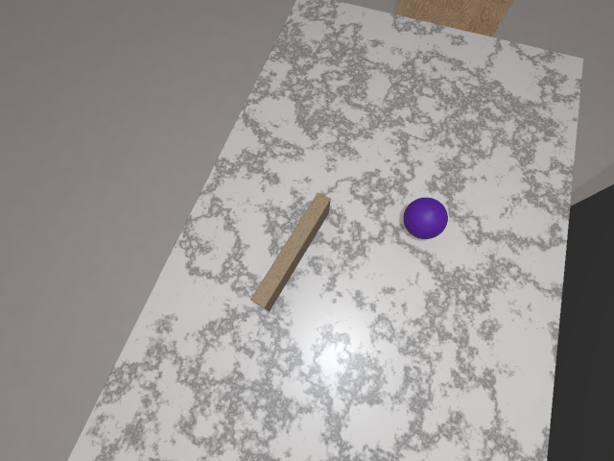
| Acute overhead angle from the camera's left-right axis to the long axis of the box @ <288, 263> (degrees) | 60 degrees |
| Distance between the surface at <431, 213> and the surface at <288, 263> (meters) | 0.191 metres |
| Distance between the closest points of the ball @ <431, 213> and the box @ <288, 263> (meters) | 0.102 metres |
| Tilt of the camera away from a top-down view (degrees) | 19 degrees |
